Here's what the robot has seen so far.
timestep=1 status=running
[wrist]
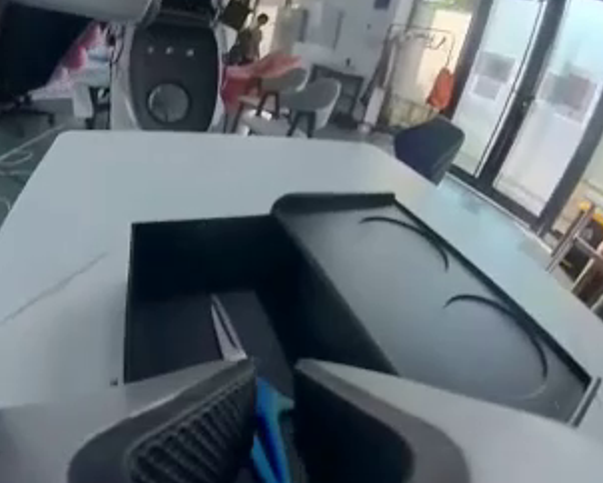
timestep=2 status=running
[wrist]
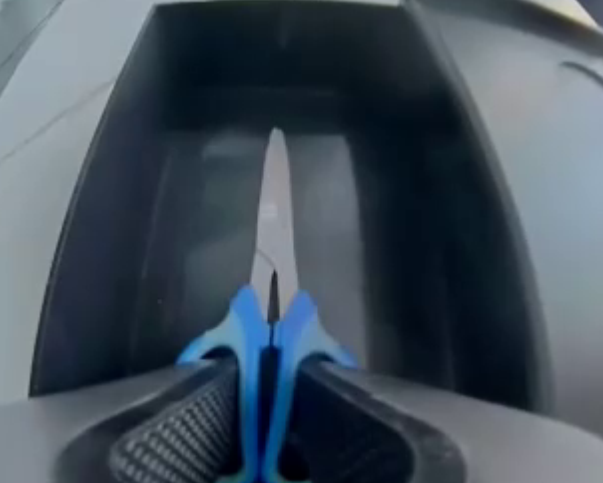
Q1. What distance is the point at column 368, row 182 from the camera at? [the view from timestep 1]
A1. 560 millimeters from the camera.

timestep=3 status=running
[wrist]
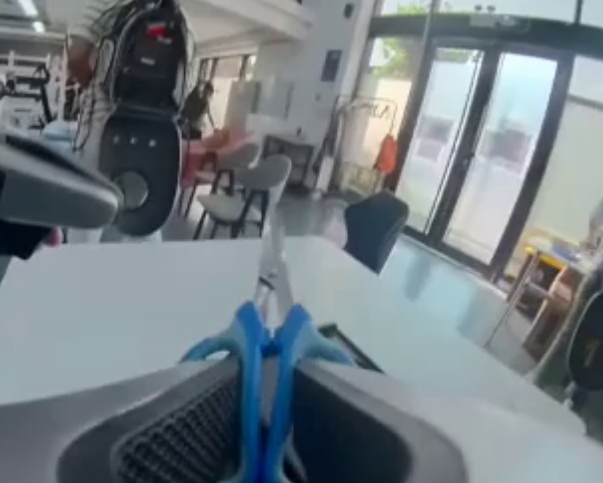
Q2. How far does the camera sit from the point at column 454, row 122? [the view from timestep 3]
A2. The camera is 3111 millimeters from the point at column 454, row 122.

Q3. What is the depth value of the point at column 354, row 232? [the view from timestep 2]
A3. I'd estimate 148 millimeters.

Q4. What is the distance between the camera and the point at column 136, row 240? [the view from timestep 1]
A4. I'd say 215 millimeters.

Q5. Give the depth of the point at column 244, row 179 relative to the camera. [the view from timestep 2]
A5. About 149 millimeters.

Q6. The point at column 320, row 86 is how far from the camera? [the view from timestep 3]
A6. 4052 millimeters, roughly.

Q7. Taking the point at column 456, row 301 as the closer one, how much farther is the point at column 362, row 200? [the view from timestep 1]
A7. 70 millimeters.

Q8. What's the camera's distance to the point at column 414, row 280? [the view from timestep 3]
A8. It's roughly 2755 millimeters from the lens.

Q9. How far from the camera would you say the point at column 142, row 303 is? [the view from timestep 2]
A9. Close to 129 millimeters.

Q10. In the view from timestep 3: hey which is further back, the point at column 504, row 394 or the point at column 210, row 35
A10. It's the point at column 210, row 35.

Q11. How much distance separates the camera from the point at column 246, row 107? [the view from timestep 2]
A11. Looks like 160 millimeters.

